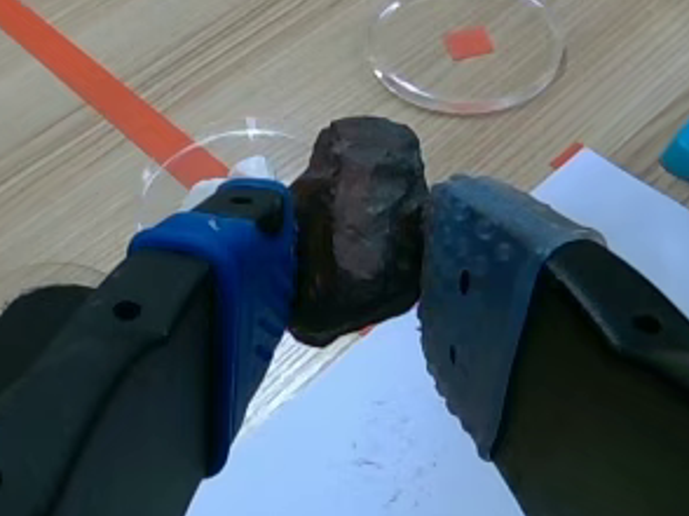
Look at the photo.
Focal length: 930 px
* **distance from camera to the point at column 153, row 350 (cm):** 9.8
* **estimated depth of the point at column 312, row 57 (cm):** 44.0
* **sensor-to-point at column 498, row 254 distance (cm):** 12.7
* **distance from camera to the point at column 380, row 453 (cm):** 32.1
* **the point at column 240, row 69 depth (cm):** 43.5
* **depth at the point at column 481, row 308 (cm):** 13.4
